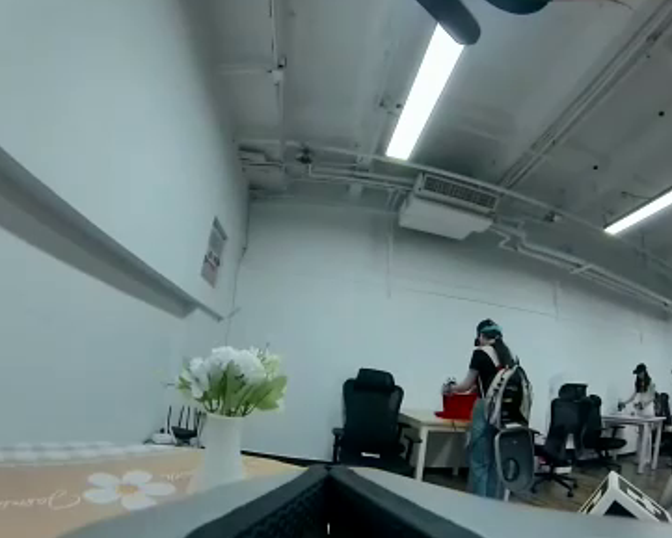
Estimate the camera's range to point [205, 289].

About 2.303 metres.

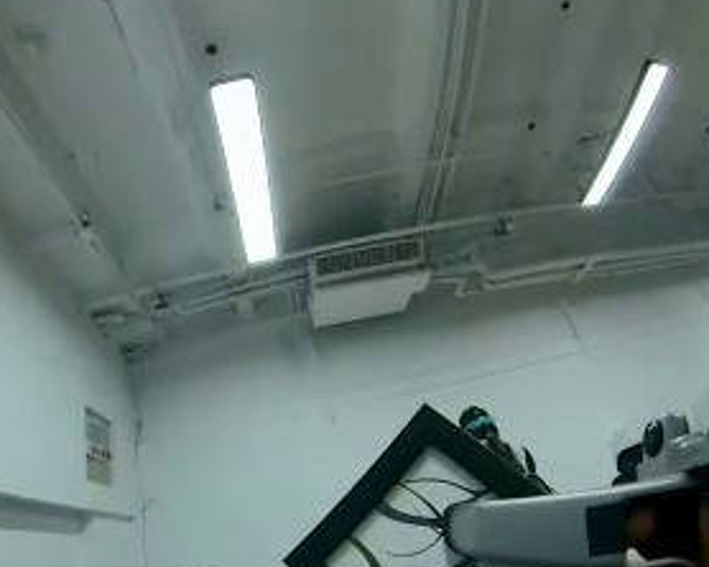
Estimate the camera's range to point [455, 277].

About 3.616 metres.

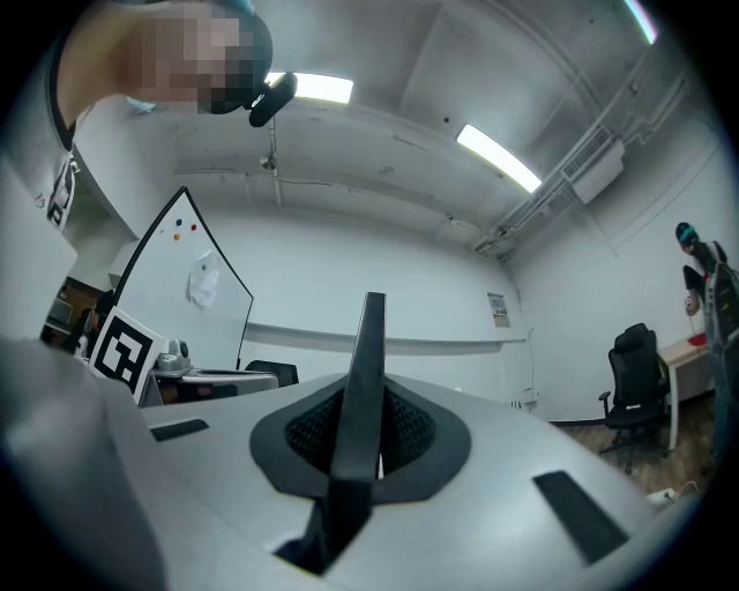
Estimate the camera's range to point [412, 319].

About 1.847 metres.

